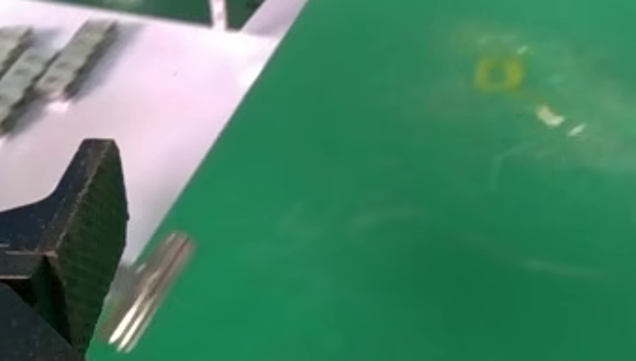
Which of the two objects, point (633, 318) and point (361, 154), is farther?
point (361, 154)

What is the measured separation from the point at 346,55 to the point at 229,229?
0.179 metres

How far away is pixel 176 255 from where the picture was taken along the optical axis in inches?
17.48

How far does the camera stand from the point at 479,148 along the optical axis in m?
0.509

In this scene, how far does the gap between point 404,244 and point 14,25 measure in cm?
51.1

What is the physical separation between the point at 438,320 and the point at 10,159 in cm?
39.1

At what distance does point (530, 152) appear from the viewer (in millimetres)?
506

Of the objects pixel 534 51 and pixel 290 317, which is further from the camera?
pixel 534 51

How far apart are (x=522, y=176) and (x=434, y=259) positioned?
3.47 inches

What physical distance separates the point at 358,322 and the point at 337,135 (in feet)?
0.464

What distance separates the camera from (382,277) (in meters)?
0.437

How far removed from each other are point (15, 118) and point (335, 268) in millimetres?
366

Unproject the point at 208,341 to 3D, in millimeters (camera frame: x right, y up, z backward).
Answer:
(-53, -78, -407)

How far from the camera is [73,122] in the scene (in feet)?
2.233

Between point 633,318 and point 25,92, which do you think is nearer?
point 633,318

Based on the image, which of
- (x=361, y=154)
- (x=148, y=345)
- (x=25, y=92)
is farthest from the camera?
(x=25, y=92)

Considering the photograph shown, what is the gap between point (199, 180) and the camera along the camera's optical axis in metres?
0.488

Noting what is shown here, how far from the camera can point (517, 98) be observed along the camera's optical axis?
0.544m

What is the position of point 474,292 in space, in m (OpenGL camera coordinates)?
(0.081, -0.058, -0.429)

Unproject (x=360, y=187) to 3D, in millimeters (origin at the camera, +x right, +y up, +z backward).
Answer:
(25, -4, -483)

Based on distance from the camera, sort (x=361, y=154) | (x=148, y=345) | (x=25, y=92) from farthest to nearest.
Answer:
1. (x=25, y=92)
2. (x=361, y=154)
3. (x=148, y=345)

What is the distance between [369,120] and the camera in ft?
1.732

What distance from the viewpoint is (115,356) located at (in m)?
0.401
